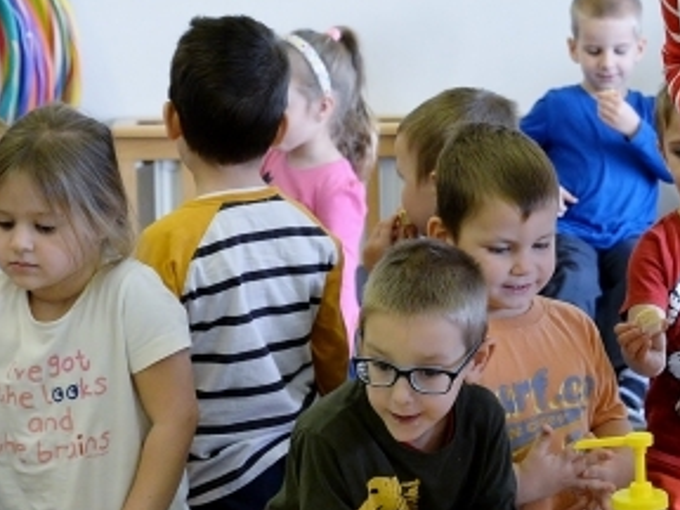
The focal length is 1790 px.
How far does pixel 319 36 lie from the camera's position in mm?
4039

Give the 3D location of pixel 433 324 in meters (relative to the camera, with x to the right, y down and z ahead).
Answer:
(0.10, 0.08, 1.95)

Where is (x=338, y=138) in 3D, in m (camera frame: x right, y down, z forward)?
(0.00, -0.26, 3.94)

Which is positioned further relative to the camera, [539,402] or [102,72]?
[102,72]

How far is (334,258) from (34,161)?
0.54 m

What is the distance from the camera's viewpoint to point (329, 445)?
2.00 m

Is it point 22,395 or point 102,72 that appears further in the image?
point 102,72

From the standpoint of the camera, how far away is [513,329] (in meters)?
2.44

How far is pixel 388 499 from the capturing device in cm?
197

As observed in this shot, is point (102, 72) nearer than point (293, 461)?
No

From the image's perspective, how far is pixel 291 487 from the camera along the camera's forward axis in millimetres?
2105

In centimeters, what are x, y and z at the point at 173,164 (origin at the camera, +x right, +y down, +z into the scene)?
(-43, -23, 467)

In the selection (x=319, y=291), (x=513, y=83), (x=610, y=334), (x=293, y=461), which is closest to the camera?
(x=293, y=461)

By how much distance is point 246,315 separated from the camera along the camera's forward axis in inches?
101

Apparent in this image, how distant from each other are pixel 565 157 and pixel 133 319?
7.20 ft

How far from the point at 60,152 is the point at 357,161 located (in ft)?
5.75

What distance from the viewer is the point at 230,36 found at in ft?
8.76

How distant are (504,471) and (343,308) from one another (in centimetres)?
77

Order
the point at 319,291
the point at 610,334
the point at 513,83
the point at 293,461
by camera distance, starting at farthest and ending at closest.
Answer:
1. the point at 513,83
2. the point at 610,334
3. the point at 319,291
4. the point at 293,461

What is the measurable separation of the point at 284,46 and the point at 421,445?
1.28 meters

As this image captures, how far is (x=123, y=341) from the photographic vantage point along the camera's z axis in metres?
2.31

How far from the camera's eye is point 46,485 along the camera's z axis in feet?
7.61

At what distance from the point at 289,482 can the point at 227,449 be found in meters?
0.47
